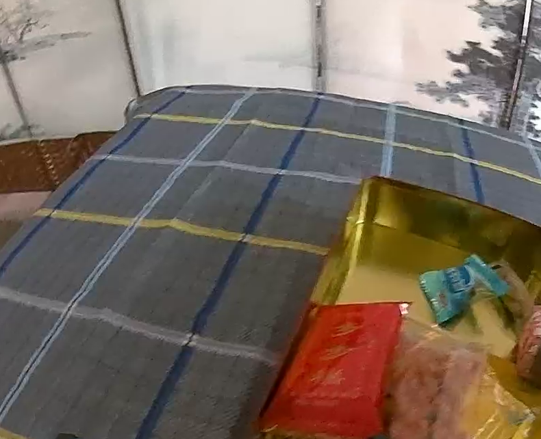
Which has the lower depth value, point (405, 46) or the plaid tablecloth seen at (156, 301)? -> the plaid tablecloth seen at (156, 301)
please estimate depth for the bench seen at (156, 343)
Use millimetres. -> approximately 264 mm
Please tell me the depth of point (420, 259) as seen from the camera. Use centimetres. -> approximately 32.7 cm
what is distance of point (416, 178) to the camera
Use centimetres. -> approximately 42.5 cm
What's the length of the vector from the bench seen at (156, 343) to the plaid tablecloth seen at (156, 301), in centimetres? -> approximately 3.9 cm
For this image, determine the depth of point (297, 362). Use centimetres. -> approximately 21.4 cm
